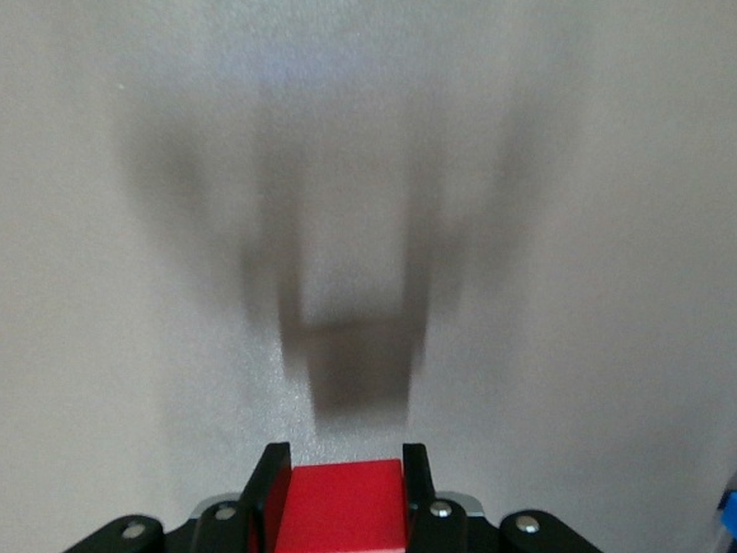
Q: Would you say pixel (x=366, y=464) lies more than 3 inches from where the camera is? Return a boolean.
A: true
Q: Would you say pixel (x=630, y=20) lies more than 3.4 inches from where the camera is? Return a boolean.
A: true
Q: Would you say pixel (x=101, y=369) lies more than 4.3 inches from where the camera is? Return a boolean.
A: true
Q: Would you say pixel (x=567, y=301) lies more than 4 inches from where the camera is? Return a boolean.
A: true
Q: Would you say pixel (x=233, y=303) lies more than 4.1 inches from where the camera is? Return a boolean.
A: true
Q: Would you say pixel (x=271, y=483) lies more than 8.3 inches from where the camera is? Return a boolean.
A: false
